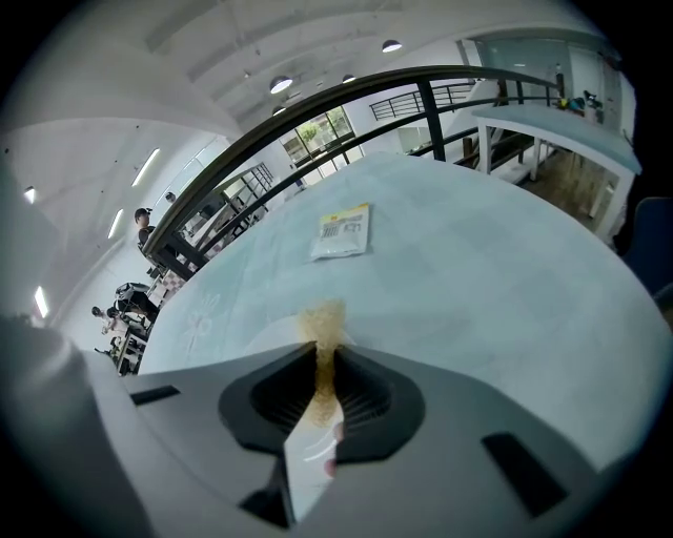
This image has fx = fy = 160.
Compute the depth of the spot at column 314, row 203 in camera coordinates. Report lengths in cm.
Around 35.1 cm.
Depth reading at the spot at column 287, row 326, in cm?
Around 15.9 cm.
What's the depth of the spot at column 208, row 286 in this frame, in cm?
Around 36.9 cm.
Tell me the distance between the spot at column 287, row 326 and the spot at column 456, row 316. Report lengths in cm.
Around 15.5 cm.
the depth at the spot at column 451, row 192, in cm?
Around 17.4 cm.
